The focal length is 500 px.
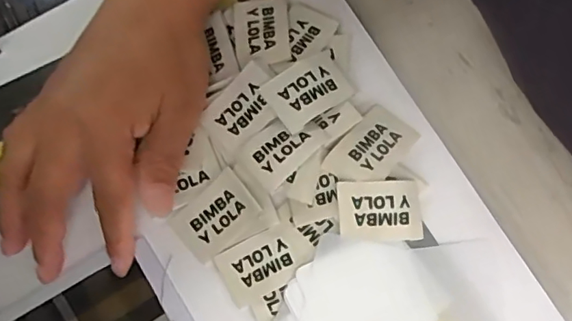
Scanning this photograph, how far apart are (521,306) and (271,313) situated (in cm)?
14.2

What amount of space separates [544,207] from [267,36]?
0.202 m

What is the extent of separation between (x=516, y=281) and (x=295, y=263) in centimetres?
12.9

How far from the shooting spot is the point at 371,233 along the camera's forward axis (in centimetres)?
27.9

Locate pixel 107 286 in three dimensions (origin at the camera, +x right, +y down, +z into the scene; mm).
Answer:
(-101, 74, 311)

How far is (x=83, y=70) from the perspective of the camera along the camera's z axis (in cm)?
30.3

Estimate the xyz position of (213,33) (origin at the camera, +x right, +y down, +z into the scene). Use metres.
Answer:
(-0.042, -0.078, 0.340)

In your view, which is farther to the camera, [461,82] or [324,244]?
[461,82]

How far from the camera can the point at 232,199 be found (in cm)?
30.3

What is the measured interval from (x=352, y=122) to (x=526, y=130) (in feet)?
0.379

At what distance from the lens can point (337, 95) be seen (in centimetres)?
30.2

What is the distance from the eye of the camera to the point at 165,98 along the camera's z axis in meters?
0.289

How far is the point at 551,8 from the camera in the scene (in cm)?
22.9

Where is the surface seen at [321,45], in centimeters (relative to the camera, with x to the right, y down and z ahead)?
(2.4, -7.0, 32.0)

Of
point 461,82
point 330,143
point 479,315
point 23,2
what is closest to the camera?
point 479,315

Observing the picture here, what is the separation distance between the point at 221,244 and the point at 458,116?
0.169 metres

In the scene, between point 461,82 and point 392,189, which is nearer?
point 392,189

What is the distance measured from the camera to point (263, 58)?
32.1 cm

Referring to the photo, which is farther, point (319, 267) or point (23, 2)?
point (23, 2)

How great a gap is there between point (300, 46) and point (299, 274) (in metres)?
0.140

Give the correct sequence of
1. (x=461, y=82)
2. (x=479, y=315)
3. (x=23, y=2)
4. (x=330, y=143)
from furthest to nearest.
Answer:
(x=23, y=2) > (x=461, y=82) > (x=330, y=143) > (x=479, y=315)

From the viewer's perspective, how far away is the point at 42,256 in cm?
31.0

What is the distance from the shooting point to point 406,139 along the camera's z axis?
11.56 inches
